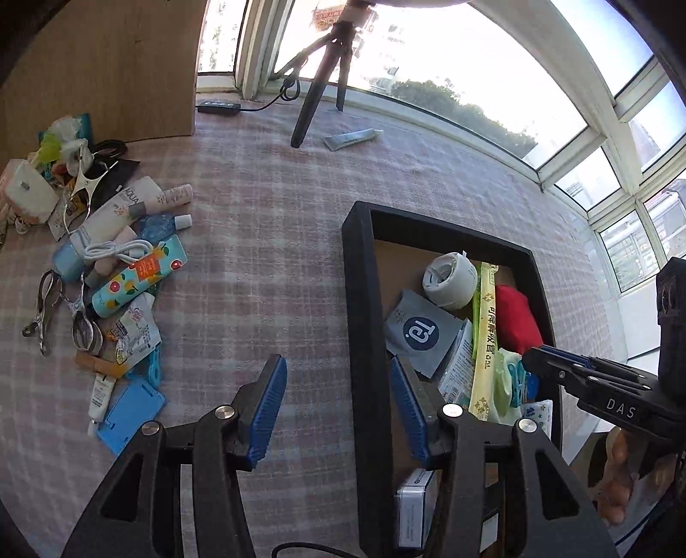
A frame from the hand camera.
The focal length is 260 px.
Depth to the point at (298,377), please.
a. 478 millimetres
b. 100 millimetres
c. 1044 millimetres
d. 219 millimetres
d
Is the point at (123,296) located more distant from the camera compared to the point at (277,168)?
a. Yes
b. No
b
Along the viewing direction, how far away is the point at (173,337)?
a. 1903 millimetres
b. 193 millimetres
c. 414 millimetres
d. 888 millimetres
b
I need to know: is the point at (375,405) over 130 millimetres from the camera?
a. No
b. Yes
b
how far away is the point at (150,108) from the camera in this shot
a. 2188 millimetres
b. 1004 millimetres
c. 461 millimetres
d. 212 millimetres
d
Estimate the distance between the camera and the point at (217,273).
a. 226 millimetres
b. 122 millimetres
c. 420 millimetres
a
